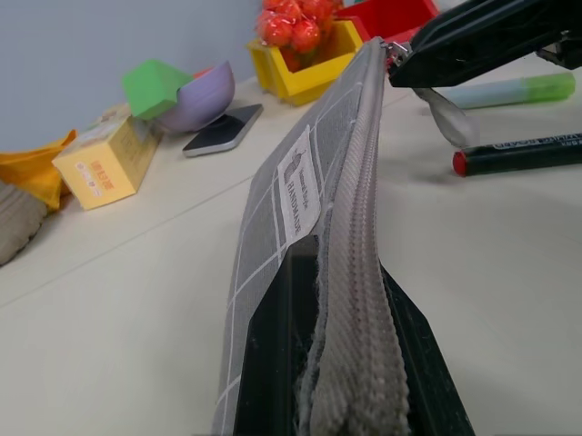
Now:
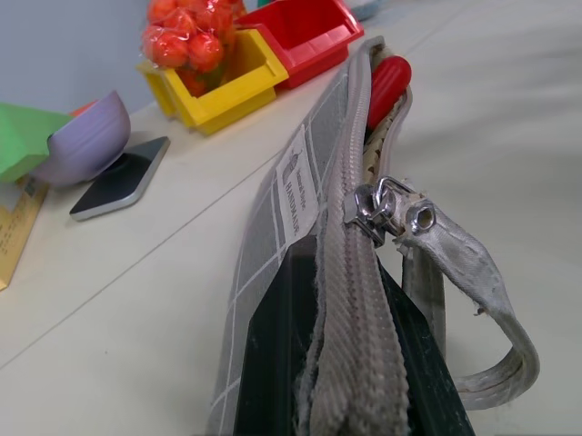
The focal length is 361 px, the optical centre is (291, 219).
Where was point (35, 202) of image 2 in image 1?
[154, 141]
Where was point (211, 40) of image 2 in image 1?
[312, 26]
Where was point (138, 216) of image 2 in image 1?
[235, 158]
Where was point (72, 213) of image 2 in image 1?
[184, 150]
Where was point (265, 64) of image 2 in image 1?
[353, 51]
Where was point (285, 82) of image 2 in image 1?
hidden
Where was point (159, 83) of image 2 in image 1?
[262, 59]
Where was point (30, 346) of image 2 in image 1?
[155, 227]
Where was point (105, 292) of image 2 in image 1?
[209, 201]
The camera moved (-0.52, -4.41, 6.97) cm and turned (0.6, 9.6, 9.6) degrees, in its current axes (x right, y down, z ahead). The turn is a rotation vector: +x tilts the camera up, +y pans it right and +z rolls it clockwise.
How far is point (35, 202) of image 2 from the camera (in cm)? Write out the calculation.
Match in image 1: (154, 141)
Lens distortion: too large to triangulate
Depth by eye: about 38.3 cm
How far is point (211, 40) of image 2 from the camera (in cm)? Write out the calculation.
Match in image 1: (312, 26)
Lens distortion: small
Corrected for the turn = (312, 26) rotated by (-0.6, -9.6, -9.6) degrees = (219, 33)
Shift in x = 219 - 211 = 8 px, too small to triangulate
Depth by eye: about 37.1 cm
